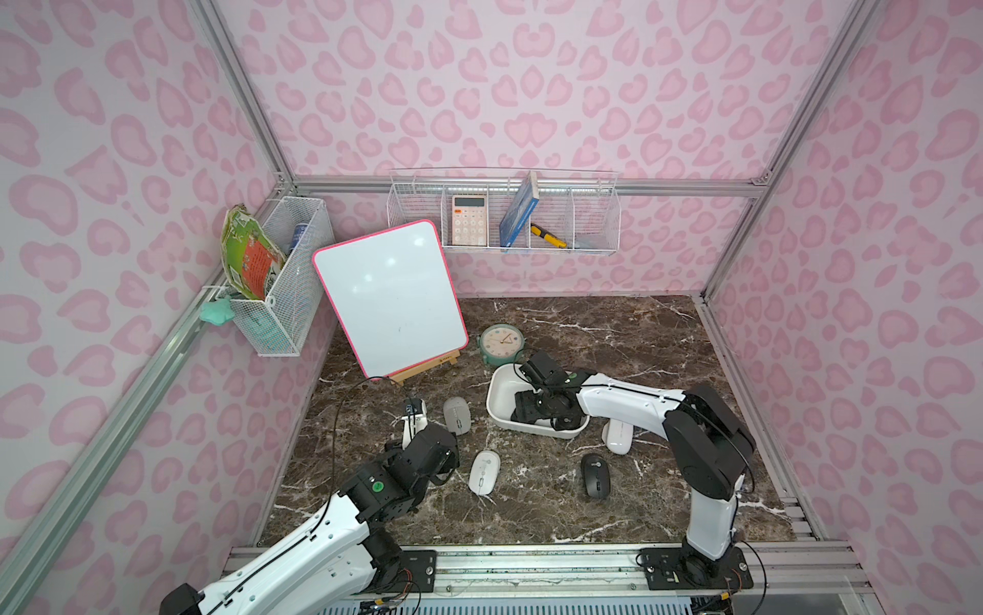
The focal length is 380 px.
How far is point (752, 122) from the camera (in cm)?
87.3
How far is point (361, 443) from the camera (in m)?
0.926
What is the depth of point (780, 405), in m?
0.972
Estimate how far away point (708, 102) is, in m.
0.845
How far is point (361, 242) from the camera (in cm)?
84.8
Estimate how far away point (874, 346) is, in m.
0.726
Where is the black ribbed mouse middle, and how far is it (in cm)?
(596, 470), 85.5 cm
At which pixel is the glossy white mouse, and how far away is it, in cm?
(618, 439), 90.2 cm
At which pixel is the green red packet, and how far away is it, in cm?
(252, 263), 76.2 cm
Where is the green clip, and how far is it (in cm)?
(223, 313), 63.8 cm
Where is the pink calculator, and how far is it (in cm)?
(469, 213), 96.5 cm
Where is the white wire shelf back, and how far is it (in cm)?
(490, 209), 101.2 cm
